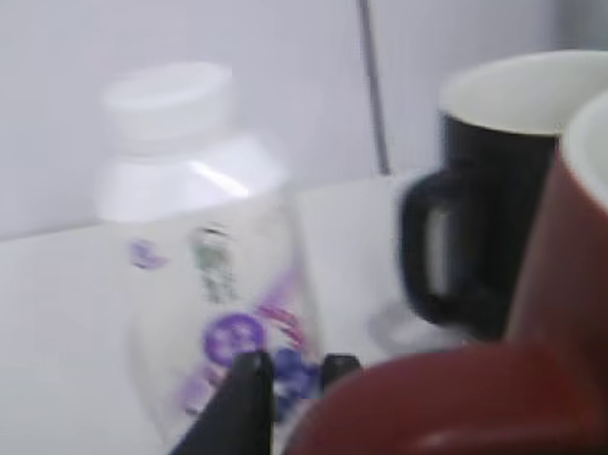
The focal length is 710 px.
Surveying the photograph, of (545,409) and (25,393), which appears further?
(25,393)

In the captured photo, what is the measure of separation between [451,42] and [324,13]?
8.5 centimetres

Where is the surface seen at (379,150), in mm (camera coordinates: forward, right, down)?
(462, 49, -50)

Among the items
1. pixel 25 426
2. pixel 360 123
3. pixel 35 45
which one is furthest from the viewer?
pixel 360 123

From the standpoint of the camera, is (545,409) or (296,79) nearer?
(545,409)

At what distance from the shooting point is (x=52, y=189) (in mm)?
421

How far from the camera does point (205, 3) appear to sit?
39.8 centimetres

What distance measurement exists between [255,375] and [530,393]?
4.4cm

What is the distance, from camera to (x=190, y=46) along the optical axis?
405 mm

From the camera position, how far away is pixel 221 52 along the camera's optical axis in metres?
0.411

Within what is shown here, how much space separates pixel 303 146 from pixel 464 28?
4.87 inches

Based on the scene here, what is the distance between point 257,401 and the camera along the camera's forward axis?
98 mm

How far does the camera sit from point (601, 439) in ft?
0.239

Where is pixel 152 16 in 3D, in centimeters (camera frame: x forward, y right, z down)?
(39.4, -8.5, -11.8)

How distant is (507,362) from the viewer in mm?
78

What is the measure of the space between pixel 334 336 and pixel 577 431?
21.5 centimetres

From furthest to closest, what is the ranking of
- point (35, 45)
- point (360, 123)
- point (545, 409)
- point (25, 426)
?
1. point (360, 123)
2. point (35, 45)
3. point (25, 426)
4. point (545, 409)

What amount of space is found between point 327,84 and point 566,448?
14.94 inches

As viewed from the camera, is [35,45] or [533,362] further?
[35,45]

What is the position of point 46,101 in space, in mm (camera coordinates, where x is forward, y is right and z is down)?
(399, -147, -72)

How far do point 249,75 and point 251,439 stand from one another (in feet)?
1.159

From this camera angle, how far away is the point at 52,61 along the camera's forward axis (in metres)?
0.391

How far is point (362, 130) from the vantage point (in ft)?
1.489
